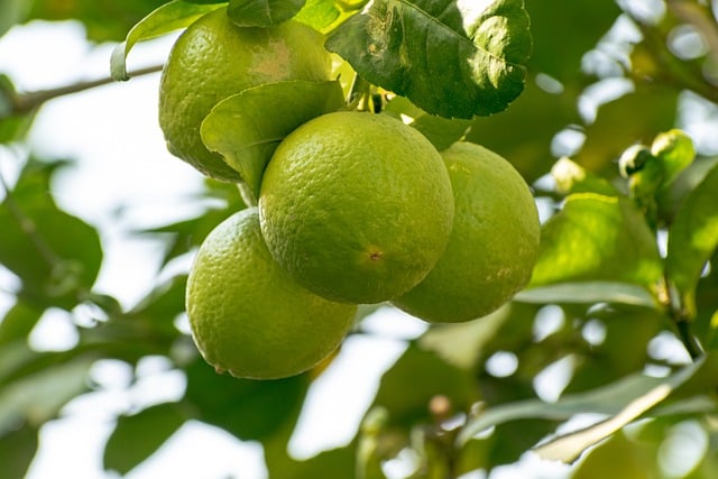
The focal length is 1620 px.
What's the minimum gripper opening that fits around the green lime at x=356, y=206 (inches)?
2 in or so.
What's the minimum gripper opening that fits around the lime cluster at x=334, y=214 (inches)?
5 in or so.
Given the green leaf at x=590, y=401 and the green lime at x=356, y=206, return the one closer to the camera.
It's the green lime.
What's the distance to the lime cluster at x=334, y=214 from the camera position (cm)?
Around 47 cm.
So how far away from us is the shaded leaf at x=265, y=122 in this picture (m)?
It's 0.50 m away.
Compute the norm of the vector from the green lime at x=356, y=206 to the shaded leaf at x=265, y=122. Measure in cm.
I get 5 cm.
